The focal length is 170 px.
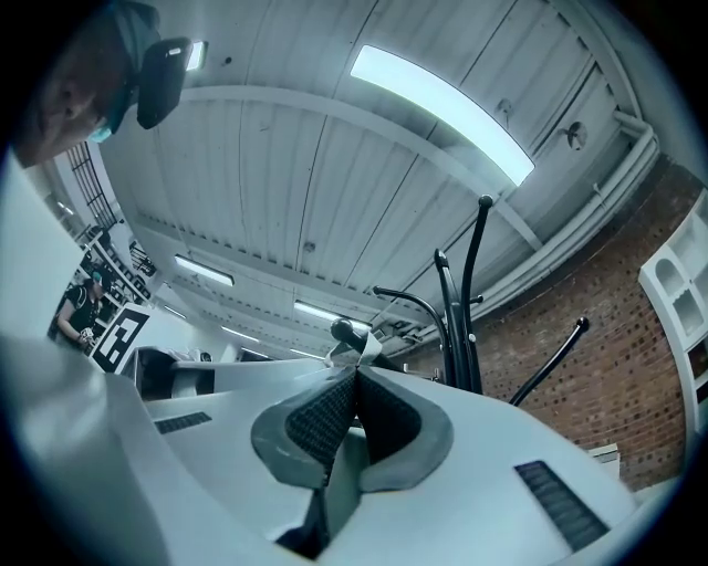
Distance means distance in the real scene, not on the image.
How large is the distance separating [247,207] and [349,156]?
4.065ft

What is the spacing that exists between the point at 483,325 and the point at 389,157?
7.277 ft

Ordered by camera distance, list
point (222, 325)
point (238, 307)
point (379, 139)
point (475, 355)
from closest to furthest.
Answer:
1. point (475, 355)
2. point (379, 139)
3. point (238, 307)
4. point (222, 325)

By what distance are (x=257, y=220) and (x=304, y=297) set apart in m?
1.528

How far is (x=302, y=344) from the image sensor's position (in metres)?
4.703

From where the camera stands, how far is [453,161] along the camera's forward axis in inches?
34.76

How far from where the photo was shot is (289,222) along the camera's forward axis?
5.535 ft

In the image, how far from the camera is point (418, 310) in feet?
8.592

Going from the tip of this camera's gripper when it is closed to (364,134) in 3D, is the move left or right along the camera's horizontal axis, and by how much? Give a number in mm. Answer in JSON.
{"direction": "right", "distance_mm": 69}

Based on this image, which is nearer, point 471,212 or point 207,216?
point 471,212

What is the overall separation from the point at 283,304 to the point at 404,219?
2.785 metres

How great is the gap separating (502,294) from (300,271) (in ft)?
8.394

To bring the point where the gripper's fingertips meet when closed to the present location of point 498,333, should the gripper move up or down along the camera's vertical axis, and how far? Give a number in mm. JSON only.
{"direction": "down", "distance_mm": 568}

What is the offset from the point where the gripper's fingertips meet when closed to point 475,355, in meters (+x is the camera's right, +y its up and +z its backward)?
(0.178, -0.053, -0.091)

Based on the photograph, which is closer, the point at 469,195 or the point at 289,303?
the point at 469,195

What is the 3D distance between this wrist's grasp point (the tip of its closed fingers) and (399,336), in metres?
2.985

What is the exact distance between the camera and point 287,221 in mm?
1679

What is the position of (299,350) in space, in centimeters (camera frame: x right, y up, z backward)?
(-166.3, -203.3, -455.3)

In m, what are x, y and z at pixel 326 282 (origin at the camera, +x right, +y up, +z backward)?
(-0.419, -0.008, -2.381)

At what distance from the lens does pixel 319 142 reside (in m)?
1.041

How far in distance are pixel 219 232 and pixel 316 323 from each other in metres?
2.631

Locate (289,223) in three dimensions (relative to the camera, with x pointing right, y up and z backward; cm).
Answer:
(-72.6, 63.5, -169.4)

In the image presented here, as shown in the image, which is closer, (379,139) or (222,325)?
(379,139)

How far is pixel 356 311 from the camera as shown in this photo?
2.898m

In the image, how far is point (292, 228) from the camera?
1.739m

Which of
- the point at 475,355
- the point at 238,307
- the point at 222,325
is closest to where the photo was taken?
the point at 475,355

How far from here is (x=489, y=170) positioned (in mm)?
963
